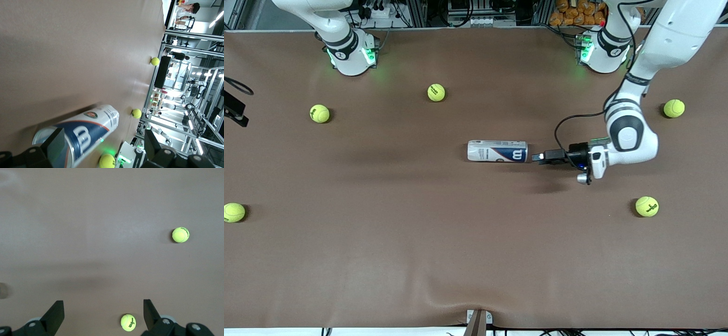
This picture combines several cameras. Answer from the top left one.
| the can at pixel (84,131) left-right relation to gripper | left |
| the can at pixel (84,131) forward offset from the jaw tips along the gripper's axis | 2 inches |
